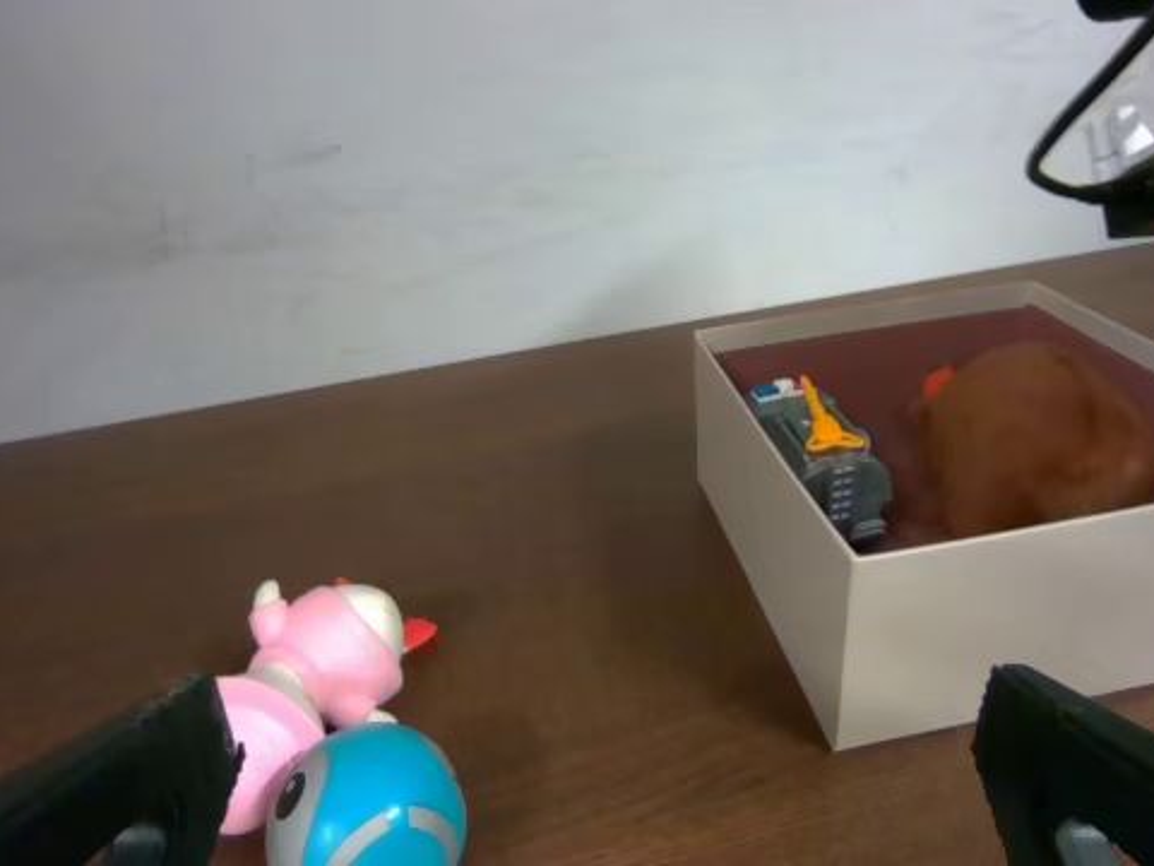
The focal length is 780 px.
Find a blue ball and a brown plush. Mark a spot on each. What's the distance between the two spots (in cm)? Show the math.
Blue ball: at (366, 807), depth: about 22.0 cm
Brown plush: at (1039, 448), depth: about 33.1 cm
Offset across the image: about 27.1 cm
Depth offset = 33.1 - 22.0 = 11.1 cm
Distance = sqrt(offset across the image^2 + depth offset^2) = sqrt(27.1^2 + 11.1^2) = 29.3 cm
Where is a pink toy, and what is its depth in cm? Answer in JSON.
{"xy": [335, 638], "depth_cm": 30.4}
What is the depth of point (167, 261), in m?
0.546
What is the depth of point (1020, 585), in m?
0.253
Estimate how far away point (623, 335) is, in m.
0.644
